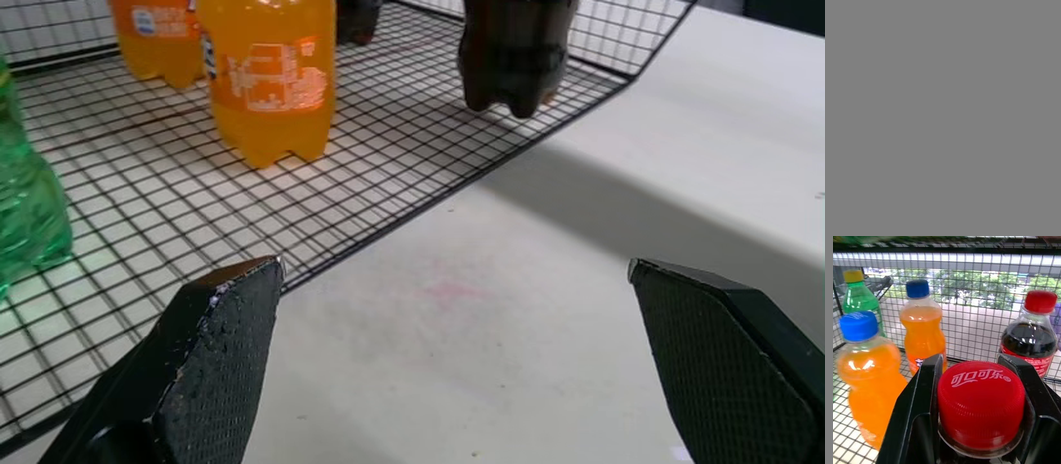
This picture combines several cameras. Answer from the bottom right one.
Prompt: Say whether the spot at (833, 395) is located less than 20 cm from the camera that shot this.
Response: No.

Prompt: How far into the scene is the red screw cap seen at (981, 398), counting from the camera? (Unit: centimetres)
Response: About 6.2 cm.

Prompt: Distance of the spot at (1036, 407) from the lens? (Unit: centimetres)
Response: About 6.2 cm.

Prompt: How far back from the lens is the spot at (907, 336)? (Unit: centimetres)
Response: About 26.1 cm.

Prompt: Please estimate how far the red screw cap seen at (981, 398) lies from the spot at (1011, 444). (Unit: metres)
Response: About 0.019 m.

